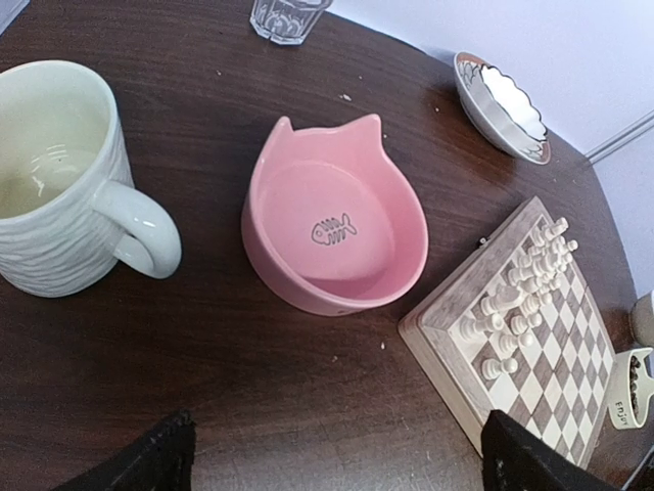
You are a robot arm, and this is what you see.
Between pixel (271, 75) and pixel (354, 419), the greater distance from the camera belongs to pixel (271, 75).
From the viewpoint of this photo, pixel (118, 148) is 12.6cm away.
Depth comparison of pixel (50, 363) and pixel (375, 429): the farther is pixel (375, 429).
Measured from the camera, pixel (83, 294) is 16.0cm away.
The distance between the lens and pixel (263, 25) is 28.9cm.
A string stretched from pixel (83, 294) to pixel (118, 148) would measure 9.1cm.
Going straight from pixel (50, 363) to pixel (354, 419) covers 18.9cm.
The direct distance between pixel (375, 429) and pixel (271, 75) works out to 30.6cm.
